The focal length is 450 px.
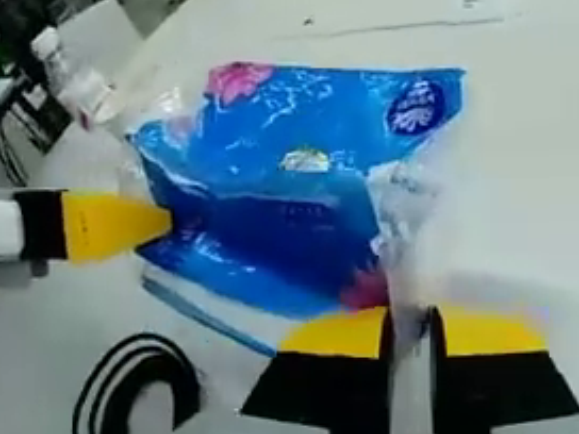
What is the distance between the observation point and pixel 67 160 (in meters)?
0.67

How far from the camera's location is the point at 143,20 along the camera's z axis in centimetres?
447.3

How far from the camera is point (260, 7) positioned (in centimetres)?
59.3

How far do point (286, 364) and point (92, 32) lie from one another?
2.33 meters

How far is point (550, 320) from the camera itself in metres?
0.17

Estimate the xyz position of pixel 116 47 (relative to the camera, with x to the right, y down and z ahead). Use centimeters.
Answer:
(-92.0, -78.4, 205.2)

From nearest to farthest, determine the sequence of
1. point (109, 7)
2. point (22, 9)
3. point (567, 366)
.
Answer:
1. point (567, 366)
2. point (109, 7)
3. point (22, 9)

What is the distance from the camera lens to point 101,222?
0.561 ft

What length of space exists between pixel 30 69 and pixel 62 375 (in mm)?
678

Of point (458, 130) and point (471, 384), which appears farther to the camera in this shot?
point (458, 130)

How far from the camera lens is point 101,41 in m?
2.01

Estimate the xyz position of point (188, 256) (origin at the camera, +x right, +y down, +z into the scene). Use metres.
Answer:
(-0.041, 0.017, 0.181)

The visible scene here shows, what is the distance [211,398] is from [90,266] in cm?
23.3

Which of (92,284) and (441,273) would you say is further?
(92,284)

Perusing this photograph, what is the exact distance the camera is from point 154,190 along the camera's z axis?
0.19m

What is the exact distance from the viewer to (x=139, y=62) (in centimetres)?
77.5

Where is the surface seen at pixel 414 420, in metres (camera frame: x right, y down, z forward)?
(0.049, 0.095, 0.185)

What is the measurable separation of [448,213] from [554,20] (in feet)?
0.58

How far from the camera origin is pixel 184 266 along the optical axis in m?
0.18

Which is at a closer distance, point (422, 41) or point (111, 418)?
point (111, 418)

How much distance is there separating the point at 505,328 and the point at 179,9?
0.95 metres

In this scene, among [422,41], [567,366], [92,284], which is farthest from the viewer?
[92,284]

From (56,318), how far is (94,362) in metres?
0.11
